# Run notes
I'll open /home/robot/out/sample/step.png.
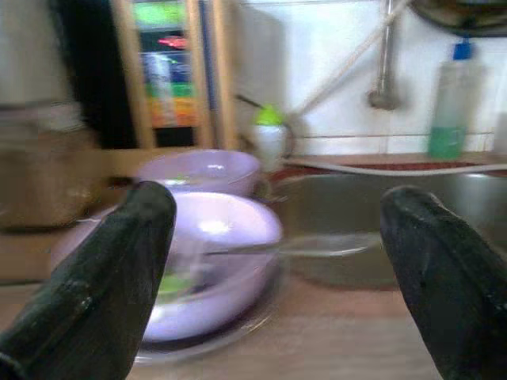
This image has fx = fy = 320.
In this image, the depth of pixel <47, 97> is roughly 36.6 cm.
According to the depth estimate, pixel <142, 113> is 46.2 cm from the camera.
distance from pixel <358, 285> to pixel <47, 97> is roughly 39.0 cm
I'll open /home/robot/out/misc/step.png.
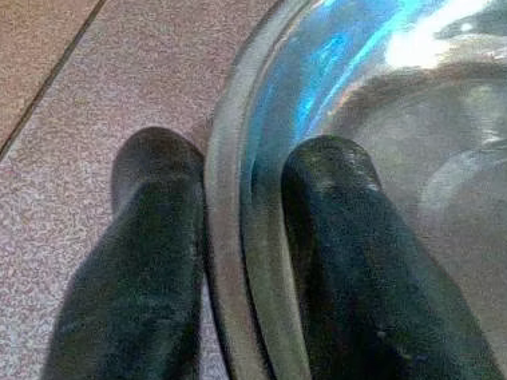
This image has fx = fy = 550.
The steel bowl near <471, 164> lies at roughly 14.4 cm from the camera.
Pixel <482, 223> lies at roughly 13.5 cm from the camera.
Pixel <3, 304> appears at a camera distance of 10.3 cm.
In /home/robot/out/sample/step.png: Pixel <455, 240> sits 6.7 cm from the camera.
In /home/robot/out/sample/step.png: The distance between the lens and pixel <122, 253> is 6.5 cm.
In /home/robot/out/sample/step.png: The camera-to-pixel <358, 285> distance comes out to 27.0 cm.
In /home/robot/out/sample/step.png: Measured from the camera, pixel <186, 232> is 28.7 cm away.
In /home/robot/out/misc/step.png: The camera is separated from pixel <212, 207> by 8.8 cm.
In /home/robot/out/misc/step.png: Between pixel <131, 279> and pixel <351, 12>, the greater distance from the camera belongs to pixel <351, 12>.
